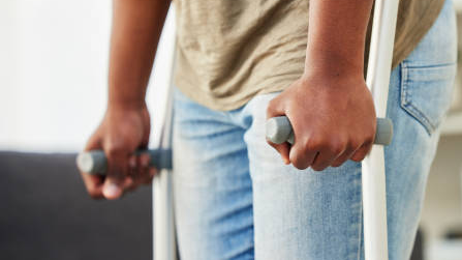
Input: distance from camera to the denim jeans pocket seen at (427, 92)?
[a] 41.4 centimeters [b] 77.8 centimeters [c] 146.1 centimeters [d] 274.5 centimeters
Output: [c] 146.1 centimeters
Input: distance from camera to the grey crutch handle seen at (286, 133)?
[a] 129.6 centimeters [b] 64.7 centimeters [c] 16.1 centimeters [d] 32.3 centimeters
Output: [a] 129.6 centimeters
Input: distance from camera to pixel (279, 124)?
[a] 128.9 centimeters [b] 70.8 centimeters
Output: [a] 128.9 centimeters
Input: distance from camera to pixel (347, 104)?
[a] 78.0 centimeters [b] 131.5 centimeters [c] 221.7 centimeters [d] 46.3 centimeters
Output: [b] 131.5 centimeters
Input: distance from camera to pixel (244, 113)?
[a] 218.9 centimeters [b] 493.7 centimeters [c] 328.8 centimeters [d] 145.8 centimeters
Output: [d] 145.8 centimeters
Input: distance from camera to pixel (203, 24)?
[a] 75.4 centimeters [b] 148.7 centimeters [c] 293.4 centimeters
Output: [b] 148.7 centimeters
